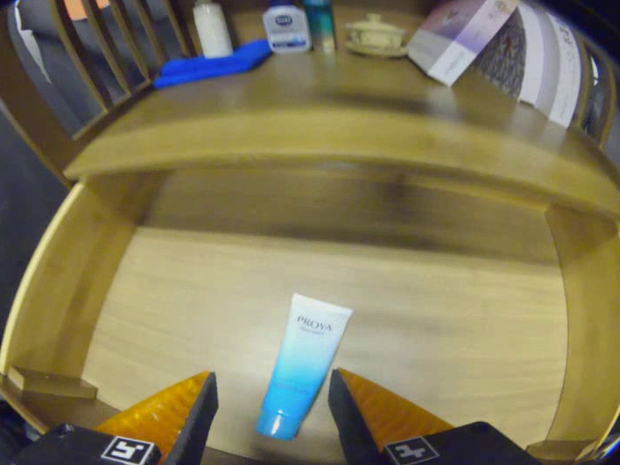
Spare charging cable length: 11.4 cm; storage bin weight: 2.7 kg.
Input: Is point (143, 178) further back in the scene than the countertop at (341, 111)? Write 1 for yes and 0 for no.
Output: 1
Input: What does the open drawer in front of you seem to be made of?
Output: Light-coloured wood
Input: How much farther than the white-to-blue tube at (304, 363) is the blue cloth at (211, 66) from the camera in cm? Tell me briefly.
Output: 9.5 centimeters, approximately.
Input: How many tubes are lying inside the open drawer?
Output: There is one tube in the drawer.
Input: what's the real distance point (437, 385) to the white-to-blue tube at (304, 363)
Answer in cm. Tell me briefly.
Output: Roughly 11.0 centimeters in a straight line.
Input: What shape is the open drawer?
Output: Rectangular, like a shallow box
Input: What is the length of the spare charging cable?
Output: The spare charging cable is 11.4 cm long.
